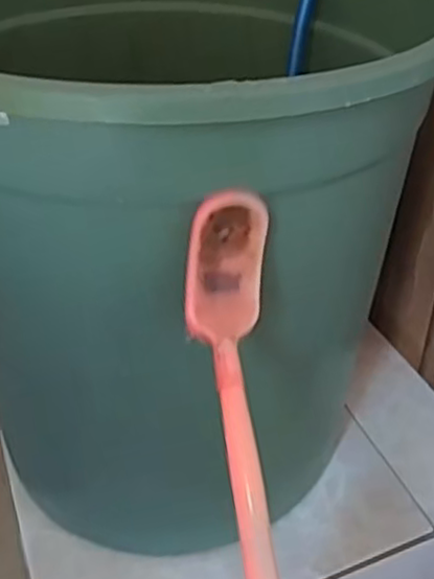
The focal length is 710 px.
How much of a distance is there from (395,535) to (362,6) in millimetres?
543

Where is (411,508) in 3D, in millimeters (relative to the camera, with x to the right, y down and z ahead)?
(210, 232, 778)

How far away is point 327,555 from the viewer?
2.426ft

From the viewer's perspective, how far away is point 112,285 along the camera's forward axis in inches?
21.03

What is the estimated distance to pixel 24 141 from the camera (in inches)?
17.99

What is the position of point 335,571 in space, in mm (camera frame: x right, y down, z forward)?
(118, 274, 722)

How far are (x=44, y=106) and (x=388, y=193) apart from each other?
31.9 centimetres

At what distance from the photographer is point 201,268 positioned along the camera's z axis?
1.498 feet

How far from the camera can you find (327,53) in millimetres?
731

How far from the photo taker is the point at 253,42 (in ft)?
2.61

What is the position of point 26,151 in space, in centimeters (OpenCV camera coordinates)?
(-12.3, -9.2, 46.1)

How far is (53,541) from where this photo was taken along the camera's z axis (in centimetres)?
76.4

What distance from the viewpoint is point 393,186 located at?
0.61m

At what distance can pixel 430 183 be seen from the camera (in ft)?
2.66
